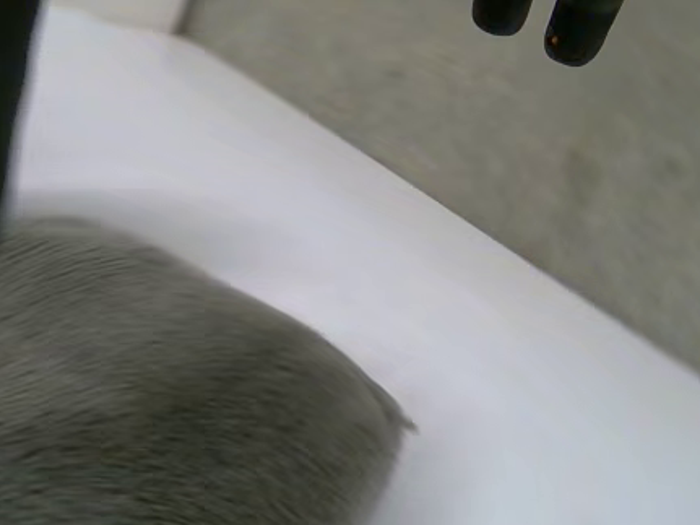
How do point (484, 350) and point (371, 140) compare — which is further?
point (371, 140)

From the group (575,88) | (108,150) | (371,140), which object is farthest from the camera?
(371,140)

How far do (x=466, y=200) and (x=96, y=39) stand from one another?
452 mm

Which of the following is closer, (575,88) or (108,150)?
(108,150)

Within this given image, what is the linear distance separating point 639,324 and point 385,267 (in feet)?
0.963

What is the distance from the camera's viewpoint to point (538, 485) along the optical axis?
34.4 cm

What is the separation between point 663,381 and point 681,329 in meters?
0.087

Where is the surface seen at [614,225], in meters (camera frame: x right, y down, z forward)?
(0.256, -0.037, 0.639)

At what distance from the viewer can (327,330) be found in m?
0.379

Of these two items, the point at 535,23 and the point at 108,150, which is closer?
the point at 108,150

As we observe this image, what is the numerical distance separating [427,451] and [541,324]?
25.1 cm

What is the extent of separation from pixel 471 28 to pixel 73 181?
1.535 feet

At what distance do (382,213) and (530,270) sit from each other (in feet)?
0.562

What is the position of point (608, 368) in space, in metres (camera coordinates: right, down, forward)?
(0.202, 0.082, 0.526)

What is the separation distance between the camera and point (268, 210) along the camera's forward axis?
0.491 m

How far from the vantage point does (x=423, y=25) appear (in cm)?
71.4

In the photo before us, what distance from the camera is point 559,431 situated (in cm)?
40.2

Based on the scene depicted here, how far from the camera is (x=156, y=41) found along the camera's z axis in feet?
2.639

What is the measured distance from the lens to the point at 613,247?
643 mm

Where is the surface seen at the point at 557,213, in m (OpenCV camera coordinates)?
(0.211, -0.051, 0.667)

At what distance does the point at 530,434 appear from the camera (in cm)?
38.2

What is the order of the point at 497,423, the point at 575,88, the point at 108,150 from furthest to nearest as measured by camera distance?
1. the point at 575,88
2. the point at 108,150
3. the point at 497,423

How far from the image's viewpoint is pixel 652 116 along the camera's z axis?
1.989ft
